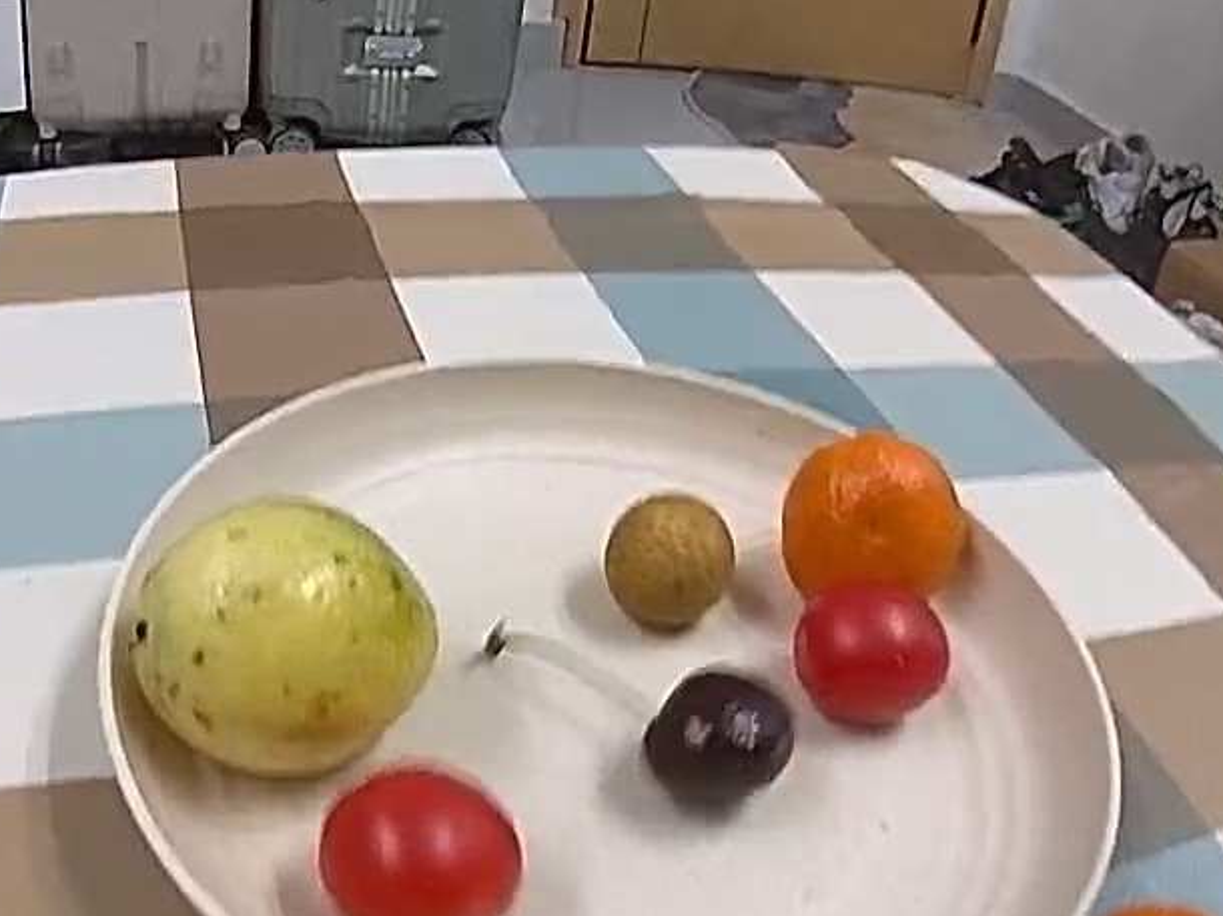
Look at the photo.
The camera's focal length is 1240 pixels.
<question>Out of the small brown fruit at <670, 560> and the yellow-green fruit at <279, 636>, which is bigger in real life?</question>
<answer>The yellow-green fruit.</answer>
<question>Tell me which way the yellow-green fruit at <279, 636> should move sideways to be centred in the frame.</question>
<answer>Right.</answer>
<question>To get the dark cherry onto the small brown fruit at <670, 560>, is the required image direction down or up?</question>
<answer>Up.</answer>
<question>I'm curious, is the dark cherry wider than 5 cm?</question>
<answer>No.</answer>
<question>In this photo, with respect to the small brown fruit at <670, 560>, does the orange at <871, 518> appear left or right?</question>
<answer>Right.</answer>
